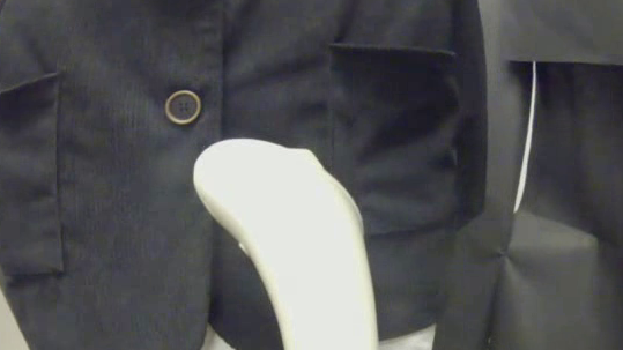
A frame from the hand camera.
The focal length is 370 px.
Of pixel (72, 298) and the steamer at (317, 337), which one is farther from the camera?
Pixel (72, 298)
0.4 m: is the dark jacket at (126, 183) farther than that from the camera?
No
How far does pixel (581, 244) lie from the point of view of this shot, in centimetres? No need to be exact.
52 cm
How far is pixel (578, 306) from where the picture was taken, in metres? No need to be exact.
0.50 m
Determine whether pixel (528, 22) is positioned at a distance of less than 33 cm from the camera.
No
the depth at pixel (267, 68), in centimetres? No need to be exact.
19 cm
